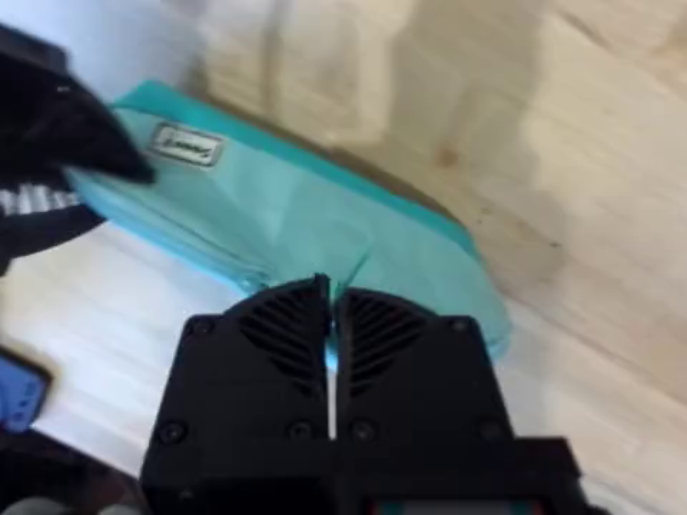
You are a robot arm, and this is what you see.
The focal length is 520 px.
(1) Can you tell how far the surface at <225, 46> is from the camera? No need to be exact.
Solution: around 265 mm
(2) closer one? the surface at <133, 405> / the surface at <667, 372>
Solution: the surface at <667, 372>
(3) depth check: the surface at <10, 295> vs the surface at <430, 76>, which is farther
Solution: the surface at <10, 295>
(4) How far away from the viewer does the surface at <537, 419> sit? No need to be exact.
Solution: around 370 mm
